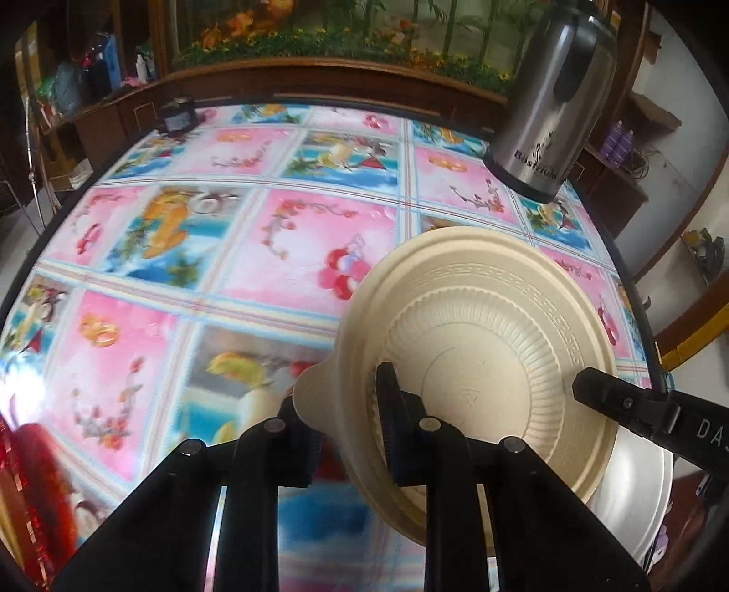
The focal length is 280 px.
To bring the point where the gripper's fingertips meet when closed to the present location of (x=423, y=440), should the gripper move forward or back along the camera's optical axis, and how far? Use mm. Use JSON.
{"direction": "back", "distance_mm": 61}

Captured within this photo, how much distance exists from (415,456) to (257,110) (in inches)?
19.44

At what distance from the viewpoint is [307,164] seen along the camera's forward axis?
28.6cm

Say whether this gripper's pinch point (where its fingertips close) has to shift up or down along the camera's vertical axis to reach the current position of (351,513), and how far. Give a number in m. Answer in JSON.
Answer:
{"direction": "down", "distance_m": 0.084}

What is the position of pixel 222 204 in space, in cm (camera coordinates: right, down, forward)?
(-12.2, -9.0, 24.0)

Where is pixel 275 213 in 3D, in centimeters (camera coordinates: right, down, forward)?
(-6.7, -7.6, 23.7)

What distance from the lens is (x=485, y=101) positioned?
2.621 feet

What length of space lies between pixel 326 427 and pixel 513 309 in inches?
4.79

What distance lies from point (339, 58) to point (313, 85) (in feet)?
0.496

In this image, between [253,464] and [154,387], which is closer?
[253,464]

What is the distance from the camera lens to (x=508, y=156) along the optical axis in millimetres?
294

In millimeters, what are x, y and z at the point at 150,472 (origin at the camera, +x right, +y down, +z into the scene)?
(-123, 107, 114)

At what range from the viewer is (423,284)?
133 millimetres

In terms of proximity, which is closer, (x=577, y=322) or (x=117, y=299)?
(x=577, y=322)

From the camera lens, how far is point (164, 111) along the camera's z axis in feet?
0.957

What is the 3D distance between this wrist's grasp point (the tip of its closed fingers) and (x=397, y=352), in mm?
25

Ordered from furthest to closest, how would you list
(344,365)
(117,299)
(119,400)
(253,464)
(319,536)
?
(117,299) > (119,400) > (319,536) > (344,365) > (253,464)

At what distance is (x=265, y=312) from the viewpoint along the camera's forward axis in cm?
18.4

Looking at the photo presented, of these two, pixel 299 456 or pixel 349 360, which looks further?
pixel 349 360

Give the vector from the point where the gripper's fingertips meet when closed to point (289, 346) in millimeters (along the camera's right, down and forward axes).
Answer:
(-38, -4, 41)

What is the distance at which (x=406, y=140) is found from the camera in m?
0.344

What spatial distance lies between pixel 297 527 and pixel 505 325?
0.535 feet

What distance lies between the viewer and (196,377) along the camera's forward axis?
0.153m

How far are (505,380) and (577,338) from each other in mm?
48

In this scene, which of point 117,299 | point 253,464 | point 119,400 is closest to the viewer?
point 253,464

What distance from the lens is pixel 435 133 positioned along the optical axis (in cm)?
37.2

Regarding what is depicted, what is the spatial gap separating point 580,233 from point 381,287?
376 millimetres
